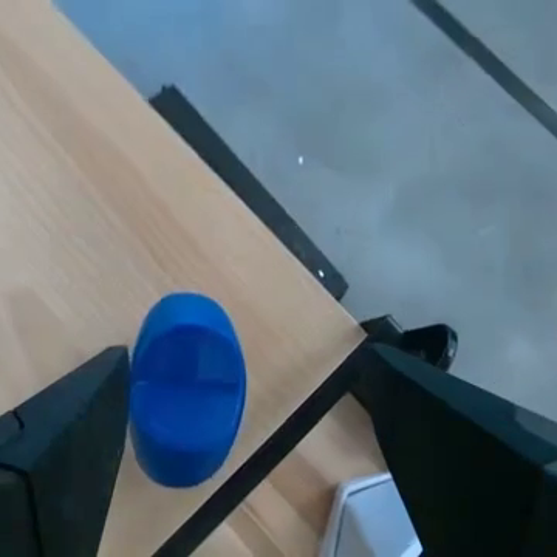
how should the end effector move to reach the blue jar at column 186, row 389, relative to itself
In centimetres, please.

Left by 2 centimetres, then down by 4 centimetres, then forward by 5 centimetres.

